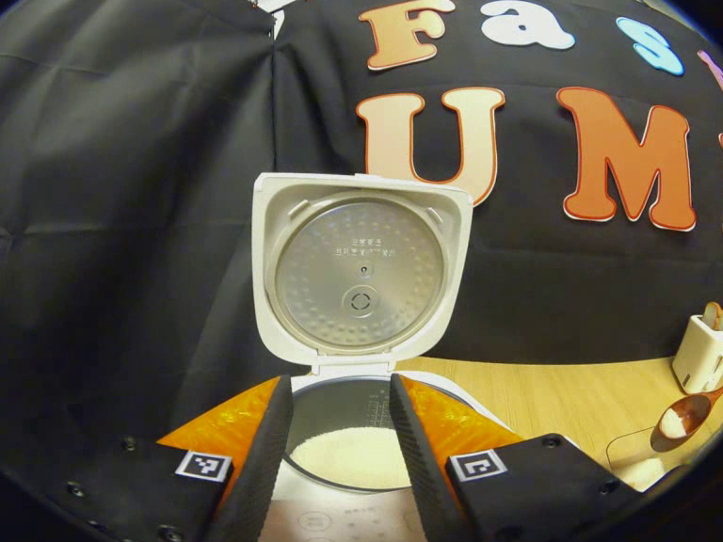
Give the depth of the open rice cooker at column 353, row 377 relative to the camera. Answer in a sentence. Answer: The estimated depth of the open rice cooker at column 353, row 377 from the camera is 0.326 meters.
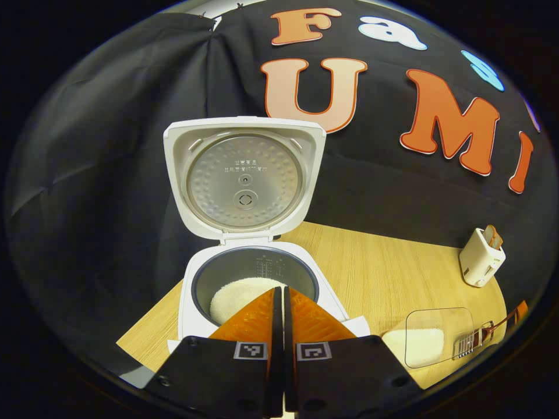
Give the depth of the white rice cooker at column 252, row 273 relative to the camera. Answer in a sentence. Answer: The estimated depth of the white rice cooker at column 252, row 273 from the camera is 0.363 meters.
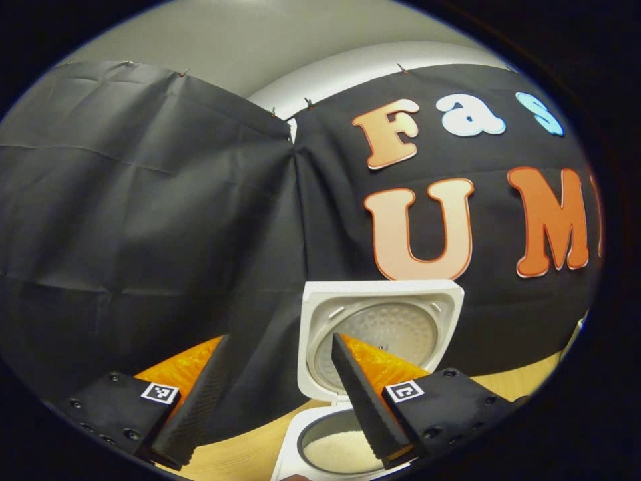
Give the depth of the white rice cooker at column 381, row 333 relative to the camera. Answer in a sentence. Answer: The estimated depth of the white rice cooker at column 381, row 333 from the camera is 0.273 meters.
